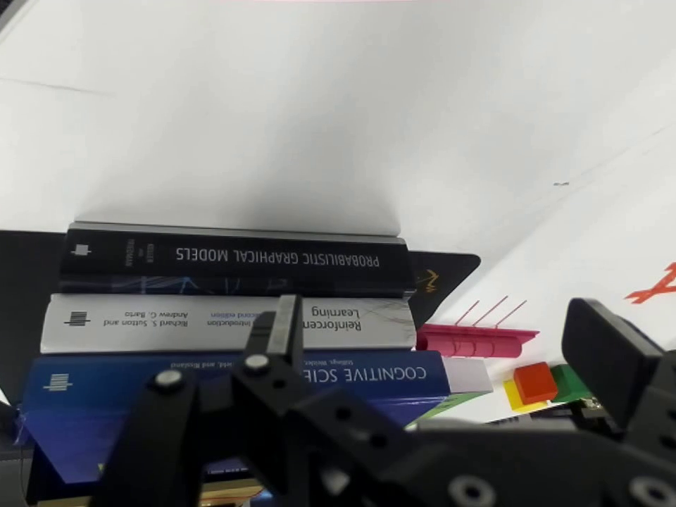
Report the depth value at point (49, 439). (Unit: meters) ~0.290 m
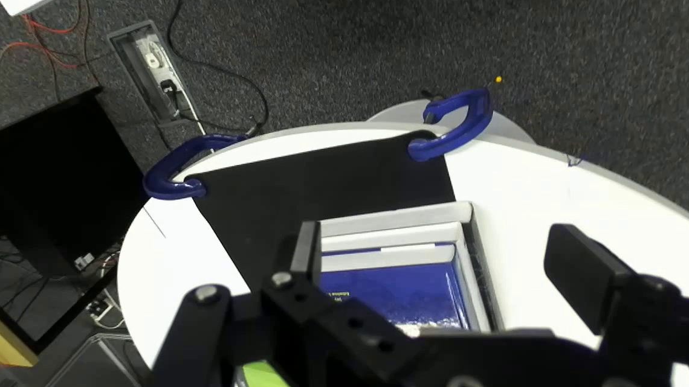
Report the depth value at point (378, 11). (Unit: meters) ~1.116 m
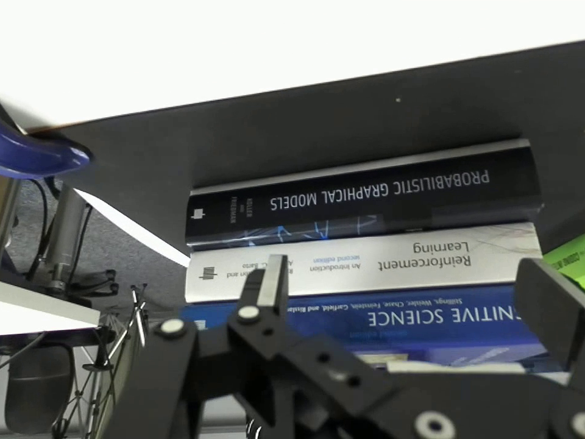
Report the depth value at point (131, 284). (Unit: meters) ~3.302 m
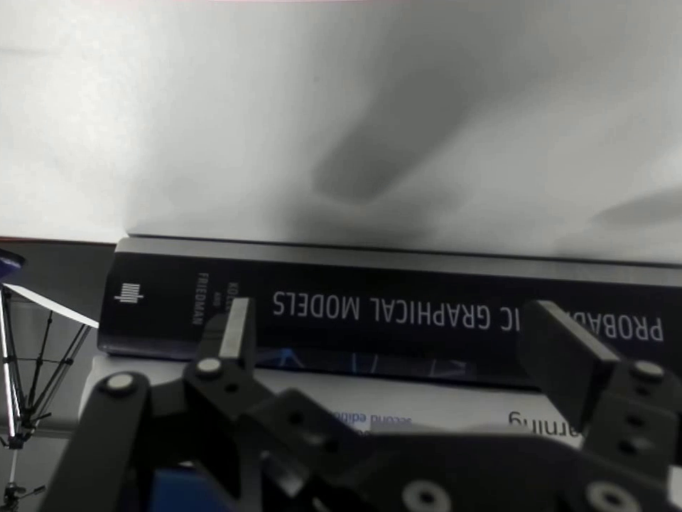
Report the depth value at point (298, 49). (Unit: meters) ~0.093 m
